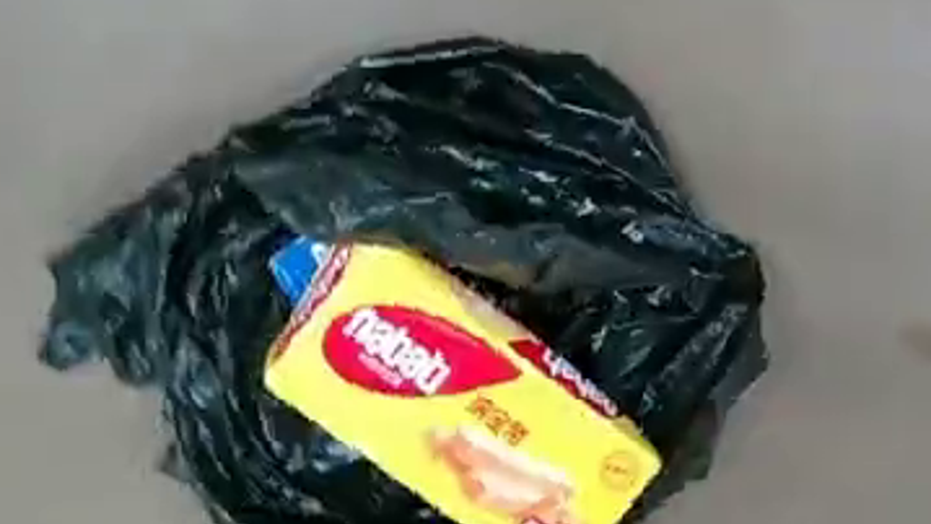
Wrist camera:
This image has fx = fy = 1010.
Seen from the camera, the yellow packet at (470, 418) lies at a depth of 53.3 centimetres.
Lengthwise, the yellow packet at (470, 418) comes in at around 21.0 centimetres.
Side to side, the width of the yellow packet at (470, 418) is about 10.4 centimetres.
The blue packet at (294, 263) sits 54.1 centimetres from the camera.
